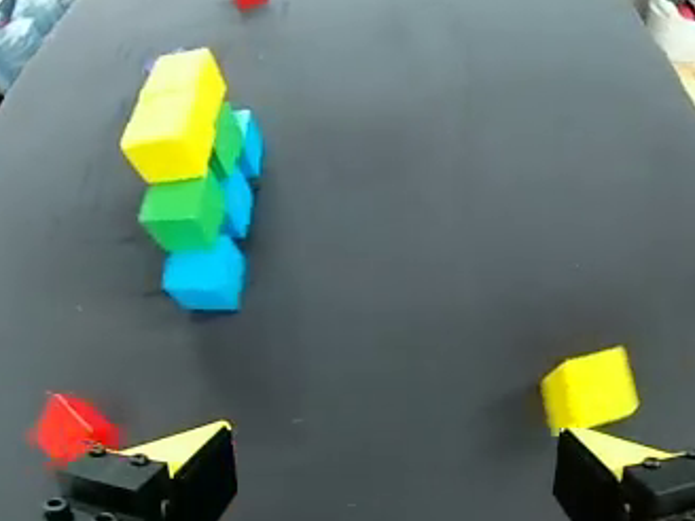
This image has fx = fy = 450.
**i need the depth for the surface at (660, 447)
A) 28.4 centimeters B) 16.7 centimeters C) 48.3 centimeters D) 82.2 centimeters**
B

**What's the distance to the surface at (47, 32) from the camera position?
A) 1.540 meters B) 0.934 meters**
A

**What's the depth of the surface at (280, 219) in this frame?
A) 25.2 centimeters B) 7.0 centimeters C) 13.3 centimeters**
A

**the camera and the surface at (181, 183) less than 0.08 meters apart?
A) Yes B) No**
B

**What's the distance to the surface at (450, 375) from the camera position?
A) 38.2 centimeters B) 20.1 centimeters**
B

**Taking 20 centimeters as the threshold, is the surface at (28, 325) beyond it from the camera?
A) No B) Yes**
B

